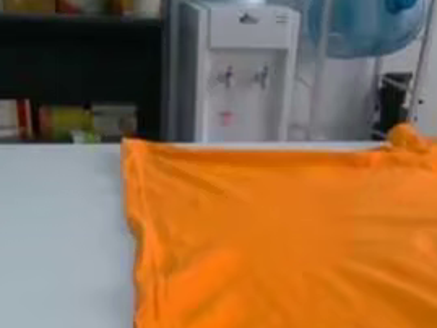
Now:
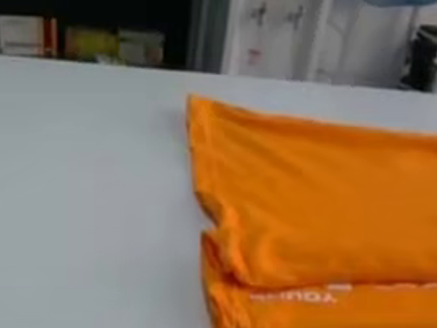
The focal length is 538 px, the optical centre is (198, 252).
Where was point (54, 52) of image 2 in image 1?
[29, 131]
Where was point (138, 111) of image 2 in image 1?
[97, 188]
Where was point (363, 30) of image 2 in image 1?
[329, 82]
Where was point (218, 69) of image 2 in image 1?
[192, 133]
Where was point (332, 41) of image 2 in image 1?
[301, 96]
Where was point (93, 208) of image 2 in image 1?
[43, 299]
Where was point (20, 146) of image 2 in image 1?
out of view
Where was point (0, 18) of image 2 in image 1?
out of view
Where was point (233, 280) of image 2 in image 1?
moved
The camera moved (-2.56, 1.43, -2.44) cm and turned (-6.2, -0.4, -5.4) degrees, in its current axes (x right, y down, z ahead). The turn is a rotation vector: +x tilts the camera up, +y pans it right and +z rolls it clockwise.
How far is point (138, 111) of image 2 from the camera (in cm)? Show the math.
In image 1: (97, 188)
Lens distortion: small
With the camera's turn undone = (97, 188) rotated by (6.2, 0.4, 5.4) degrees = (108, 119)
Disparity in x = 108 - 138 = -30 px
Pixels from centre = 108 - 198 = -90 px
Depth = (focal length × move right - pixels from centre × move ahead) / disparity = (538 × (-2.56) - (-90) × (-2.44)) / (-30) = (-1377.28 - 219.6) / (-30) = -1596.88 / (-30) = 53.2 cm
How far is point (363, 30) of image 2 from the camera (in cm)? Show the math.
In image 1: (329, 82)
Lens distortion: small
With the camera's turn undone = (329, 82) rotated by (6.2, 0.4, 5.4) degrees = (357, 29)
Disparity in x = 357 - 363 = -6 px, too small to triangulate
Depth by eye ≈ 190.0 cm
